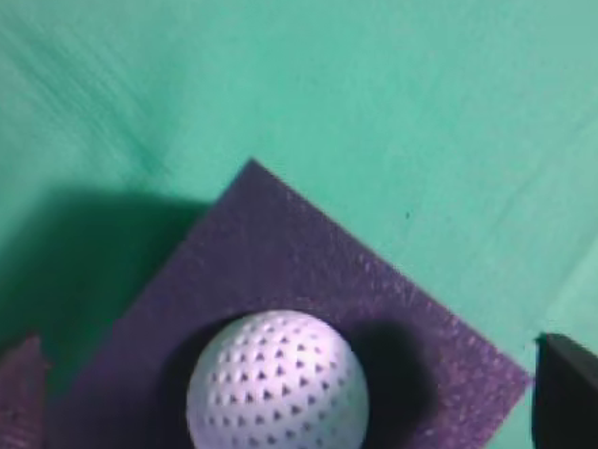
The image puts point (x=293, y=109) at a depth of 25 centimeters.
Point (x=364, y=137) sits 25 centimeters from the camera.
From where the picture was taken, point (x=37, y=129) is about 25 centimeters away.
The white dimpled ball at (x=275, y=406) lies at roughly 14 centimeters from the camera.
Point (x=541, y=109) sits 25 centimeters from the camera.
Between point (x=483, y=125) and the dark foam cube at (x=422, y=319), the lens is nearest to the dark foam cube at (x=422, y=319).
